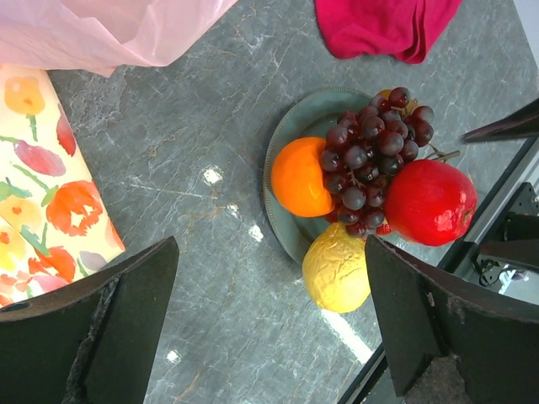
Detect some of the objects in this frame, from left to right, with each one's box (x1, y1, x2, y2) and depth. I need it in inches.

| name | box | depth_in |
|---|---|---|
| floral cloth | [0, 65, 125, 308] | 10.0 |
| green plate | [263, 88, 371, 265] | 14.5 |
| orange fruit | [271, 137, 334, 217] | 11.5 |
| yellow fruit | [302, 223, 370, 313] | 12.2 |
| red cloth | [315, 0, 462, 63] | 16.3 |
| dark grape bunch | [320, 88, 434, 237] | 11.3 |
| red pomegranate | [384, 160, 478, 247] | 10.8 |

